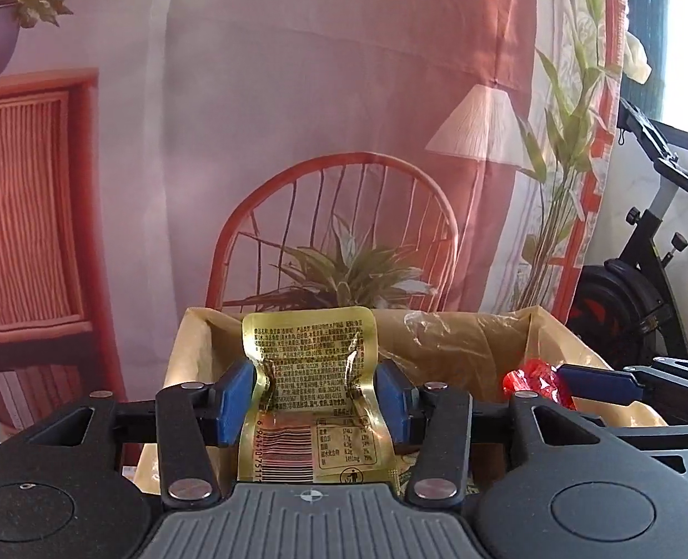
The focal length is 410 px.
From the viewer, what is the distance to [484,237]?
0.698m

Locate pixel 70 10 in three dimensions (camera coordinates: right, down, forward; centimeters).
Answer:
(-26.0, -26.2, 27.3)

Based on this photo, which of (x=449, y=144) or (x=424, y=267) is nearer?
(x=449, y=144)

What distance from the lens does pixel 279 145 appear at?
45.4 cm

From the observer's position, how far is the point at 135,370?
47.6 cm

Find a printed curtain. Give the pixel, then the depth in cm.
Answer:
[320,59], 43.1 cm

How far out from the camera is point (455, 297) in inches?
28.78

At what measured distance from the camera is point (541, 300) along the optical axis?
2.921 ft

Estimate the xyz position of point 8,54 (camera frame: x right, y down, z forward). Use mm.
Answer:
(-321, -219, 258)

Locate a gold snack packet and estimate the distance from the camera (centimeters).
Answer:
(315, 354), 15.4 centimeters

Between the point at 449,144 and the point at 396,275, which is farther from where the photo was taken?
the point at 396,275

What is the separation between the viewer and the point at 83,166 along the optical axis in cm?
34.9

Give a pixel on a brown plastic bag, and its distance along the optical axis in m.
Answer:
(486, 337), 0.334 m

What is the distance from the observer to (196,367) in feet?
0.771

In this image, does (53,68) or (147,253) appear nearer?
(53,68)

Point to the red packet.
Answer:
(537, 386)

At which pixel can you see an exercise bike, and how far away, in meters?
[653, 255], 0.950 meters

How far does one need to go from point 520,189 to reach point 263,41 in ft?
1.688

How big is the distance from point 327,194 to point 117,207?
25.2cm

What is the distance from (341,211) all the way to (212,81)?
23.2 centimetres

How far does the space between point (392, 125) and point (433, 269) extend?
0.249 m

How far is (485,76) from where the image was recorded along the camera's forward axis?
55.0 cm
